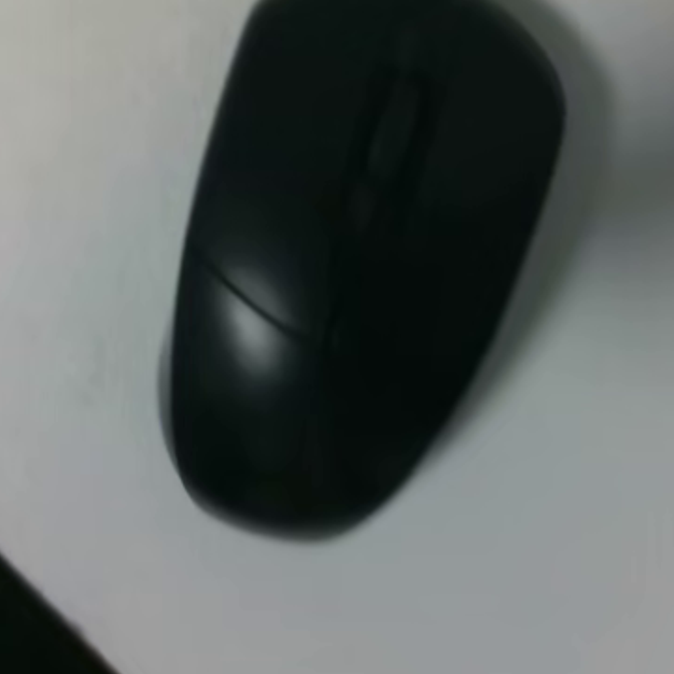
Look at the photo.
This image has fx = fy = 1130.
To aim directly at the black mouse, the end effector must shift, in its own camera frame, up.
The forward distance from the fingertips along the gripper's axis to the black mouse is 7.9 cm.
